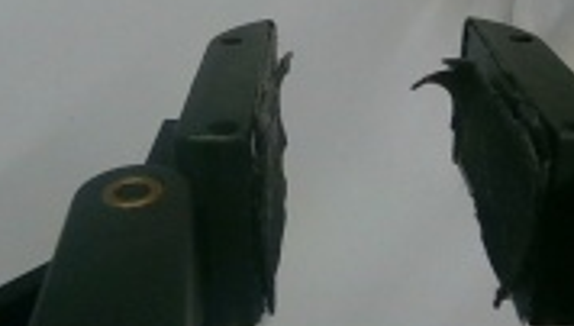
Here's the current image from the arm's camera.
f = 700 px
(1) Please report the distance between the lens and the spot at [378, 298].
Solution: 19.4 centimetres
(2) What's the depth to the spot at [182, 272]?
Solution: 6.5 centimetres
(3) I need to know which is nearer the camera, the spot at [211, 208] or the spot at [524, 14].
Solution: The spot at [211, 208]
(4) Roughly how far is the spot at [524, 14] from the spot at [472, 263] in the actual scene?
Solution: 8.3 centimetres
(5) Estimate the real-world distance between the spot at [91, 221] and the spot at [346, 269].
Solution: 13.0 centimetres
